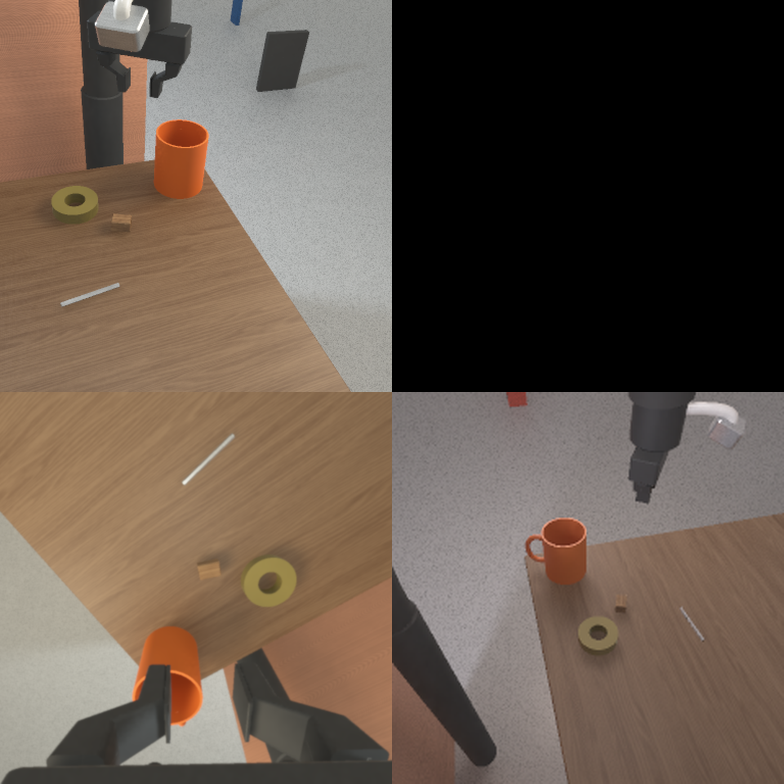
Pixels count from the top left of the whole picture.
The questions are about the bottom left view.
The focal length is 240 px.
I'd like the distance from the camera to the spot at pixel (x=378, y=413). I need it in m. Approximately 0.295 meters.
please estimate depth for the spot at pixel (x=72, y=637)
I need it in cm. It's about 122.6 centimeters away.
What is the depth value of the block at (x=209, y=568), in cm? I'd say 32.5 centimeters.
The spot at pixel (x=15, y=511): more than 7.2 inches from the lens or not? Yes
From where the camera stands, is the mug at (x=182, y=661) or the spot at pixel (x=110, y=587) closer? That's the mug at (x=182, y=661).
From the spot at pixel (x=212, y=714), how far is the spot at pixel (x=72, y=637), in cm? 91.9 centimeters
